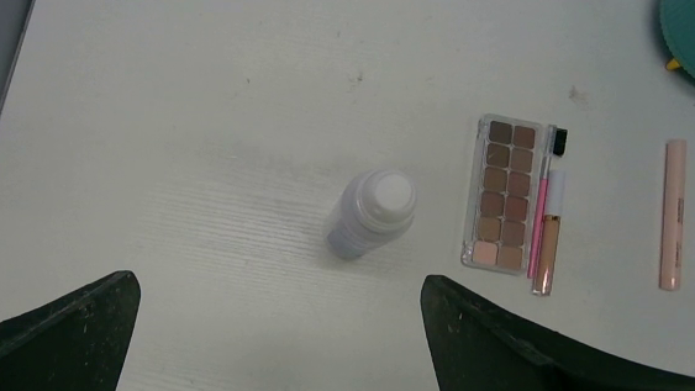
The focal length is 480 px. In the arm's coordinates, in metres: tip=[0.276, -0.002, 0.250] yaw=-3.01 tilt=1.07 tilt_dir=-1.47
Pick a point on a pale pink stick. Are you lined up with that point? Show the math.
Pale pink stick: pixel (673, 214)
Spot straight below the gripper: (271, 303)
Gap right in the picture ≈ 0.339 m
Gap up in the picture ≈ 0.077 m
Picture right, in the arm's axes = (cos(yaw), sin(yaw)) = (cos(-3.01), sin(-3.01)) = (-0.991, -0.131)
Picture up, in the arm's axes = (-sin(yaw), cos(yaw)) = (0.131, -0.991)
Move = gap right × picture right + gap up × picture up = 0.339 × (-0.991, -0.131) + 0.077 × (0.131, -0.991) = (-0.326, -0.121) m
New position = tip + move = (0.276, -0.002) + (-0.326, -0.121) = (-0.050, -0.123) m
Distance to move = √((-0.326)² + (-0.121)²) = 0.348 m
Lined up (within 0.02 m)? 0.348 ≥ 0.02, so no
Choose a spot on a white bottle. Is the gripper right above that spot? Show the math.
White bottle: pixel (369, 214)
Spot straight below the gripper: (271, 303)
Gap right in the picture ≈ 0.048 m
Gap up in the picture ≈ 0.041 m
Picture right, in the arm's axes = (cos(yaw), sin(yaw)) = (cos(-3.01), sin(-3.01)) = (-0.991, -0.131)
Picture up, in the arm's axes = (-sin(yaw), cos(yaw)) = (0.131, -0.991)
Move = gap right × picture right + gap up × picture up = 0.048 × (-0.991, -0.131) + 0.041 × (0.131, -0.991) = (-0.042, -0.047) m
New position = tip + move = (0.276, -0.002) + (-0.042, -0.047) = (0.234, -0.049) m
Distance to move = √((-0.042)² + (-0.047)²) = 0.063 m
Lined up (within 0.02 m)? 0.063 ≥ 0.02, so no
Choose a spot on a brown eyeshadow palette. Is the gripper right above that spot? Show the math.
Brown eyeshadow palette: pixel (507, 206)
Spot straight below the gripper: (271, 303)
Gap right in the picture ≈ 0.194 m
Gap up in the picture ≈ 0.080 m
Picture right, in the arm's axes = (cos(yaw), sin(yaw)) = (cos(-3.01), sin(-3.01)) = (-0.991, -0.131)
Picture up, in the arm's axes = (-sin(yaw), cos(yaw)) = (0.131, -0.991)
Move = gap right × picture right + gap up × picture up = 0.194 × (-0.991, -0.131) + 0.080 × (0.131, -0.991) = (-0.182, -0.105) m
New position = tip + move = (0.276, -0.002) + (-0.182, -0.105) = (0.094, -0.107) m
Distance to move = √((-0.182)² + (-0.105)²) = 0.210 m
Lined up (within 0.02 m)? 0.210 ≥ 0.02, so no
